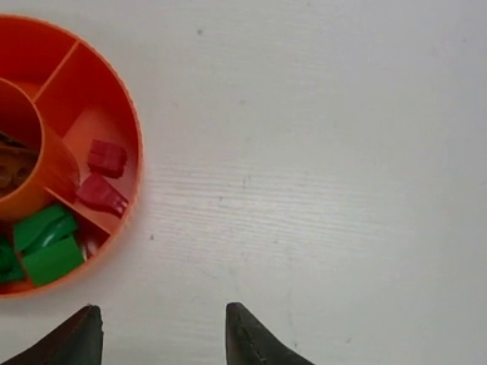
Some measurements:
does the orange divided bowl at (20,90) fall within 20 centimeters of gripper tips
Yes

